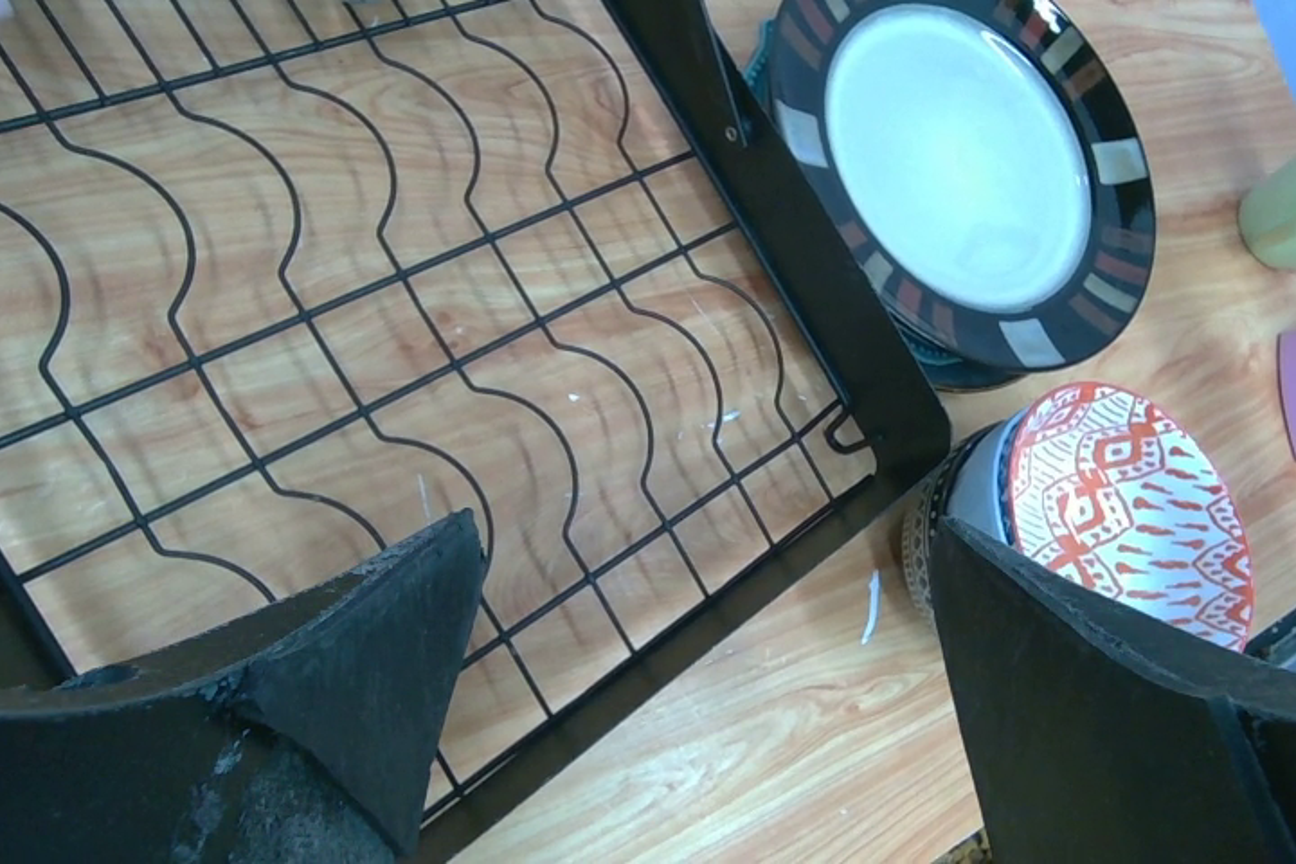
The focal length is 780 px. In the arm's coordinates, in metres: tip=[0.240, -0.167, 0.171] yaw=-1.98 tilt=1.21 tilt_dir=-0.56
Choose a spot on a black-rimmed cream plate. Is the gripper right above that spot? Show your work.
Black-rimmed cream plate: at (949, 112)
Where the gripper would land: (544, 598)
Offset right in the picture ≈ 0.171 m
Offset up in the picture ≈ 0.237 m
Picture right, in the arm's axes = (cos(yaw), sin(yaw)) = (cos(-1.98), sin(-1.98)) = (-0.398, -0.917)
Picture up, in the arm's axes = (-sin(yaw), cos(yaw)) = (0.917, -0.398)
Move = offset right × picture right + offset up × picture up = 0.171 × (-0.398, -0.917) + 0.237 × (0.917, -0.398) = (0.149, -0.251) m
Target = tip + move = (0.240, -0.167) + (0.149, -0.251) = (0.389, -0.418) m
Length of the move = √(0.149² + (-0.251)²) = 0.292 m
Lined up (within 0.02 m)? 0.292 ≥ 0.02, so no
